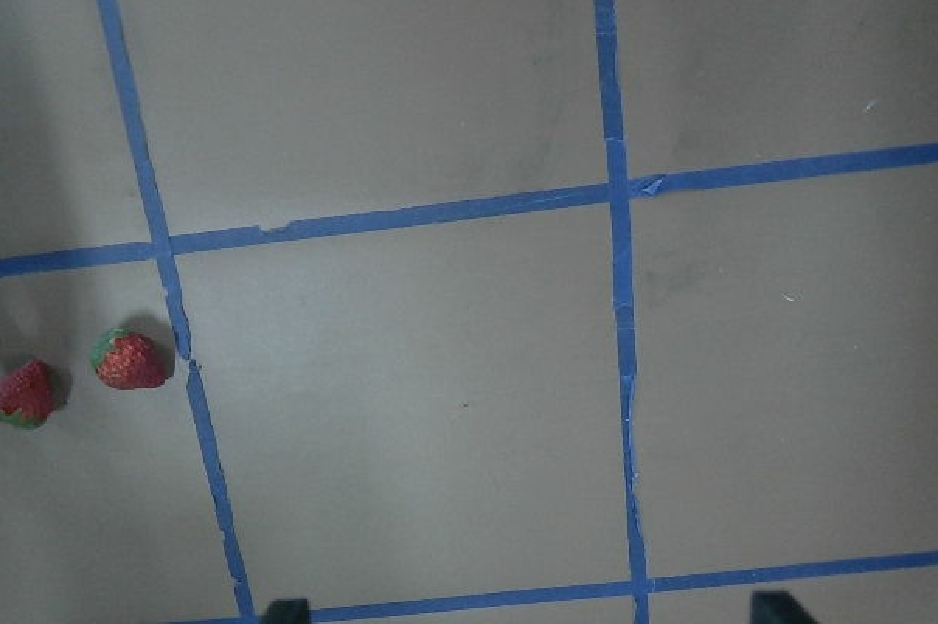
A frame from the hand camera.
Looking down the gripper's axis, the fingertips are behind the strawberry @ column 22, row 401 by 0.220 m.
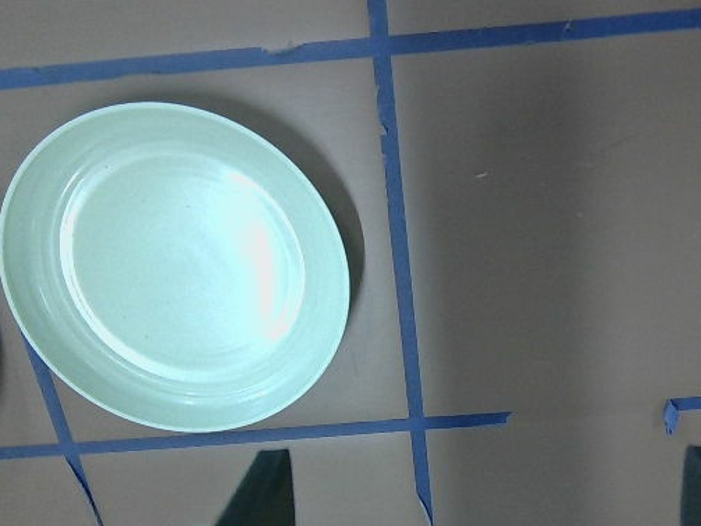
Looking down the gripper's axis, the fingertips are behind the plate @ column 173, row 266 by 0.229 m.
